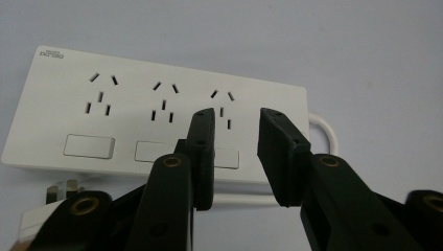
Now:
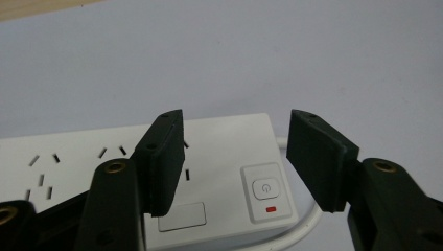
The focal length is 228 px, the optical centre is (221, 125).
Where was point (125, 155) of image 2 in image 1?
[177, 93]
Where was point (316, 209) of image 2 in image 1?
hidden
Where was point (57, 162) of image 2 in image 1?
[116, 84]
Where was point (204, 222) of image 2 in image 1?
[237, 166]
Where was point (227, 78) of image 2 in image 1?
[271, 46]
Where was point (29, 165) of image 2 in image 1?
[90, 81]
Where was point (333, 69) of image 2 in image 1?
[366, 63]
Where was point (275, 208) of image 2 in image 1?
hidden
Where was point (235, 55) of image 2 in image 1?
[283, 25]
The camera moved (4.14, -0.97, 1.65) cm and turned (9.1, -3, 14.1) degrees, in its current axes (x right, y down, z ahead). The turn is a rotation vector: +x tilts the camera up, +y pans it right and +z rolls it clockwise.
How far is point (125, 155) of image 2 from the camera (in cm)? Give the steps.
Same point in image 1: (177, 93)
Lens distortion: small
Without the rotation = (177, 93) rotated by (-9.1, 3, -14.1) degrees = (187, 139)
Disparity in x = 187 - 125 = 62 px
Pixels from centre = 187 - 221 = -34 px
Depth = (focal length * move right - pixels from centre * move ahead) / disparity = (228 * 4.14 - (-34) * 1.65) / 62 = (943.92 - (-56.1)) / 62 = 1000.02 / 62 = 16.1 cm
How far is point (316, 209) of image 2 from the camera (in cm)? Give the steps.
Same point in image 1: hidden, so can't triangulate
Estimated depth ≈ 17.1 cm
